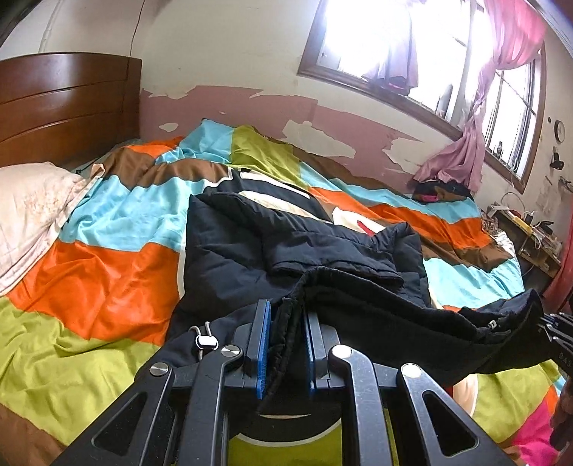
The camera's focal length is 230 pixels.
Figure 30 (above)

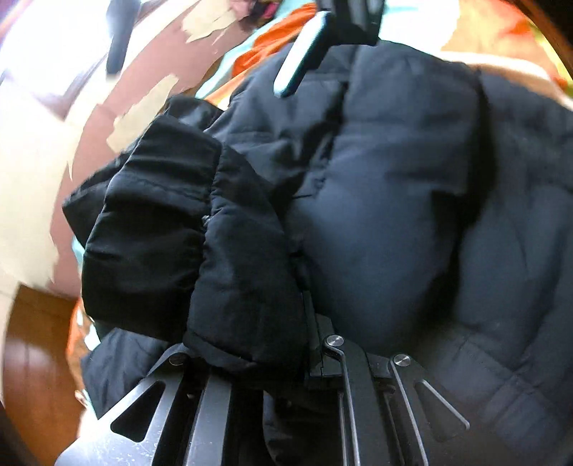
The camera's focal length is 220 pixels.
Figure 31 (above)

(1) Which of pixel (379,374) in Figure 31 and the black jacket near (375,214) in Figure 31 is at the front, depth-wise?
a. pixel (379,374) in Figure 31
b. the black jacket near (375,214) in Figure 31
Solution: a
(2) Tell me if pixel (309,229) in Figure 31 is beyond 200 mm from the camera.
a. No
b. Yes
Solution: a
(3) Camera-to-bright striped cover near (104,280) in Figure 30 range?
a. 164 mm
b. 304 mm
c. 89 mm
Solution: b
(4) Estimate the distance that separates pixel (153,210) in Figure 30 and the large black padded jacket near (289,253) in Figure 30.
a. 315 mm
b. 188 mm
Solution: a
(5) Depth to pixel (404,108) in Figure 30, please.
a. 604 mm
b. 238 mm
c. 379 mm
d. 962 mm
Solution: d
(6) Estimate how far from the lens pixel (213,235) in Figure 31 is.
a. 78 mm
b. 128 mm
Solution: a
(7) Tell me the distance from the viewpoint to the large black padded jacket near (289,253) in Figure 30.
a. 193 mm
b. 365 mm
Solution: b
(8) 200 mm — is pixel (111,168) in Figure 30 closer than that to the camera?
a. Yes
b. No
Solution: b
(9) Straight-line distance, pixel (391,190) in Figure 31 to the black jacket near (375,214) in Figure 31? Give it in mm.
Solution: 16 mm
